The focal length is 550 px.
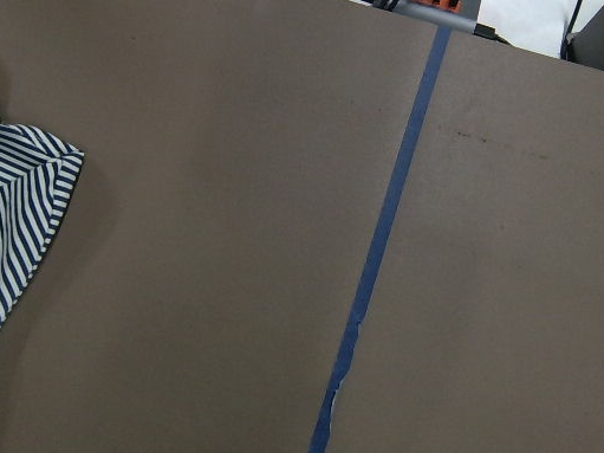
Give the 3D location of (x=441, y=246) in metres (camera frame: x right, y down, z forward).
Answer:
(0.093, 0.013, 0.366)

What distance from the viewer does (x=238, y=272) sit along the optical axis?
1.189 feet

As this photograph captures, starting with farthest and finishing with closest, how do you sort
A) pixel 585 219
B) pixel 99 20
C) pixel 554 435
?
pixel 99 20 → pixel 585 219 → pixel 554 435

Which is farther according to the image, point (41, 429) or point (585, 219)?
point (585, 219)

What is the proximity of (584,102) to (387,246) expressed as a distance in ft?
0.588

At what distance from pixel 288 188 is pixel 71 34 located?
19.9 cm

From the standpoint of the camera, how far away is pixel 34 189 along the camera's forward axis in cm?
35.5

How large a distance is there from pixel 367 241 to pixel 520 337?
11.6cm

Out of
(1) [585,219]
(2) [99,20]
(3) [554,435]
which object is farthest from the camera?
(2) [99,20]

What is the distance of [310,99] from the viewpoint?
1.272 ft

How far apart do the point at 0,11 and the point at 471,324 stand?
40.5 centimetres

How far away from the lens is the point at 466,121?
0.384 meters

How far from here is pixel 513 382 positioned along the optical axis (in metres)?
0.347

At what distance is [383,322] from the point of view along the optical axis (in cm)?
35.5

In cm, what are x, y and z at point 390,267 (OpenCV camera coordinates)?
(5.9, 2.7, 36.3)

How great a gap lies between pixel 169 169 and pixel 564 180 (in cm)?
27.3

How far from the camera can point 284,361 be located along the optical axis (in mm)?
351

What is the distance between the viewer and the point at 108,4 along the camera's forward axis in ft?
1.324

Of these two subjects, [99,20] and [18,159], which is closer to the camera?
[18,159]

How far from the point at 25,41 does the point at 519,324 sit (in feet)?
1.312

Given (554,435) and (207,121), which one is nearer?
(554,435)

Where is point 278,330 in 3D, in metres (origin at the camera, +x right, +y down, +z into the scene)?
(-0.015, 0.067, 0.355)

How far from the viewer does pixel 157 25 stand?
0.400 metres
